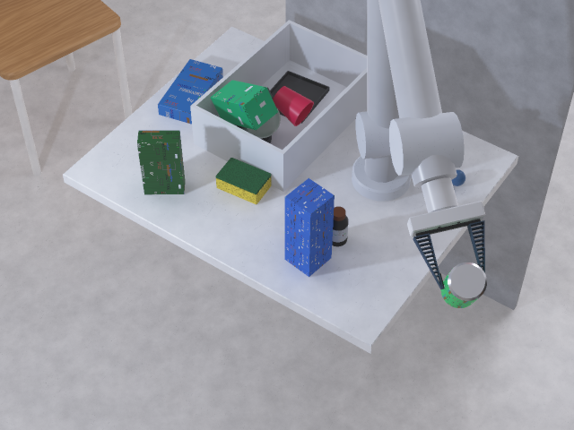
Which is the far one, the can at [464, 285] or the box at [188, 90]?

The box

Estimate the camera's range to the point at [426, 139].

6.2 feet

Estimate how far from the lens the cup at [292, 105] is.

8.1 feet

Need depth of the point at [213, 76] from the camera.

8.7 feet

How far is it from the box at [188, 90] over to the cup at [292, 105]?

1.0 feet

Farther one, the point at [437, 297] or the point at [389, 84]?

The point at [437, 297]

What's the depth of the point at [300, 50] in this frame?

8.8 feet

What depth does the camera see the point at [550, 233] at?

11.6 feet

